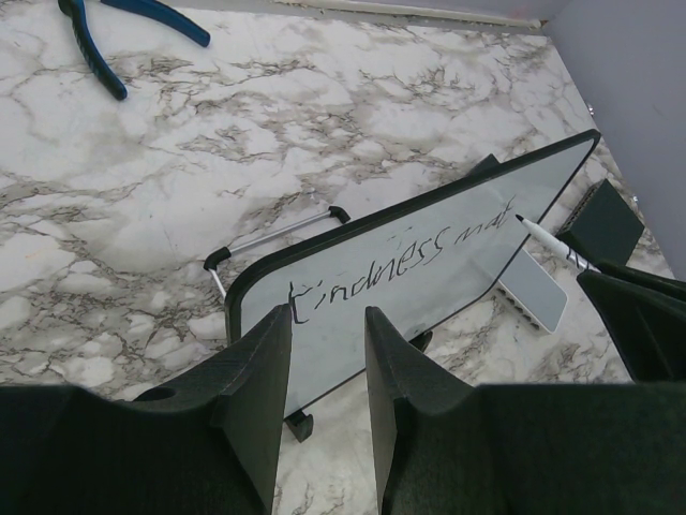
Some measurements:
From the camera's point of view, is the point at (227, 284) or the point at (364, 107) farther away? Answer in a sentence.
I'd go with the point at (364, 107).
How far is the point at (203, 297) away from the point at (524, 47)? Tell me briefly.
Around 684 mm, point to point.
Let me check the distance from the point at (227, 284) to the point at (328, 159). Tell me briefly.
Roughly 181 mm.
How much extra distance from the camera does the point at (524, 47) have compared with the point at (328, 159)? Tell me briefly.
Something like 255 mm.
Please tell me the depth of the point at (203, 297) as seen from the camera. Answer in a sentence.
It's roughly 354 mm from the lens.
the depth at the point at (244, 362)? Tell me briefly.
Approximately 94 mm.
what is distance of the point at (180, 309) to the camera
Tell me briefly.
344 mm or so.
